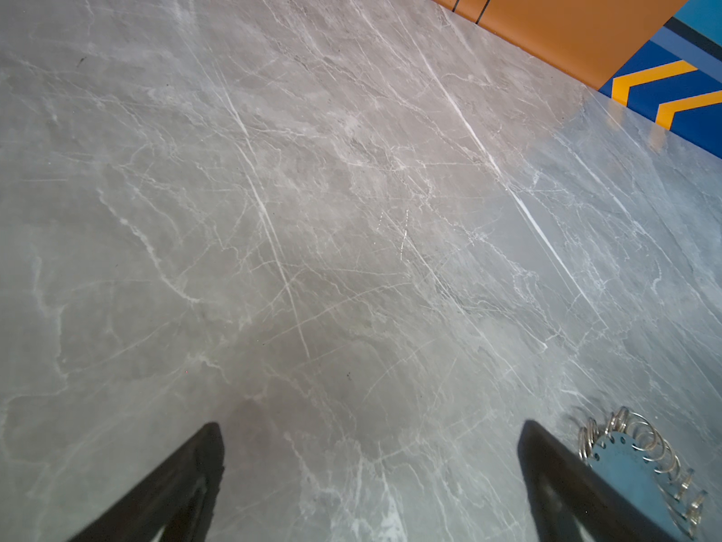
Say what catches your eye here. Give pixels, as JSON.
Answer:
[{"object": "keyring", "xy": [630, 464]}]

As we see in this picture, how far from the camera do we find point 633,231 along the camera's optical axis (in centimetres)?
29.5

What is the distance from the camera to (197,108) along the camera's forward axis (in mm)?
213

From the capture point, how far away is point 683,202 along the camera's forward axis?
1.119 ft

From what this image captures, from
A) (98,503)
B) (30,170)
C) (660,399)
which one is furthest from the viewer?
(660,399)

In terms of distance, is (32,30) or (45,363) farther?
(32,30)

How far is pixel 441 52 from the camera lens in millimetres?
319

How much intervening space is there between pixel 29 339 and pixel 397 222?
0.204m

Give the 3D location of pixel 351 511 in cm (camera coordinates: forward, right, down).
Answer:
(15.1, -0.4, 11.0)

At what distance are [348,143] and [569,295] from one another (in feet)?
0.693

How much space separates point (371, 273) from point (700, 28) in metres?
0.505

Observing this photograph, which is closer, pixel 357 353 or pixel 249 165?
pixel 357 353

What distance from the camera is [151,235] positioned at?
17.4 cm

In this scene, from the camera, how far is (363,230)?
0.695ft

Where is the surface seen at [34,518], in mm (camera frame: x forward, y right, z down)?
(125, -127, 90)

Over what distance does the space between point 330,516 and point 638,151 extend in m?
0.478

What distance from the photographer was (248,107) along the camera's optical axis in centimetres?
22.4

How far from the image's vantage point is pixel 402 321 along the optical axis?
19.4cm
